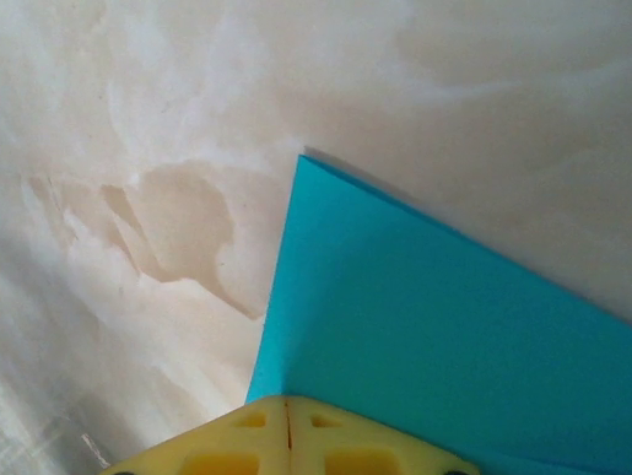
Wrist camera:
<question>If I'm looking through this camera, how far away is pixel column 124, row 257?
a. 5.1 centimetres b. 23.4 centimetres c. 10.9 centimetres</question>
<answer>c. 10.9 centimetres</answer>
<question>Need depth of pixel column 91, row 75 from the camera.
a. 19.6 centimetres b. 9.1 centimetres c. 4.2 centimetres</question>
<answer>b. 9.1 centimetres</answer>
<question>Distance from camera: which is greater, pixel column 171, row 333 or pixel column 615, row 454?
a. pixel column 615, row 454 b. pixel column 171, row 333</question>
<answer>b. pixel column 171, row 333</answer>
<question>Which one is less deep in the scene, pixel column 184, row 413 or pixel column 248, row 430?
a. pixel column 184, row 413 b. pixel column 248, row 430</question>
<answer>b. pixel column 248, row 430</answer>
